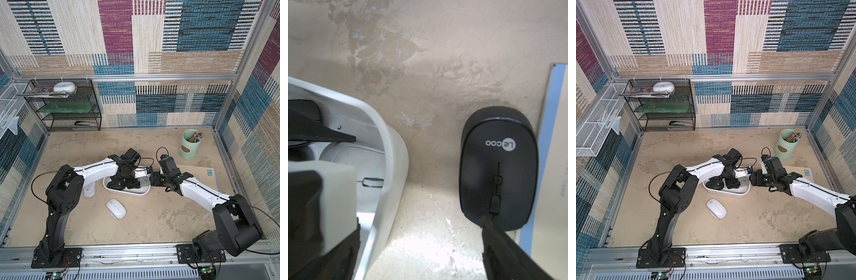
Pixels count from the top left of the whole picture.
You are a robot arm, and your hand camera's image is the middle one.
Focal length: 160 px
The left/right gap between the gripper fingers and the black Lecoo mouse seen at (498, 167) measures 59 mm right.
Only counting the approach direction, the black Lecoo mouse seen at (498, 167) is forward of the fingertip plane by 38 mm.
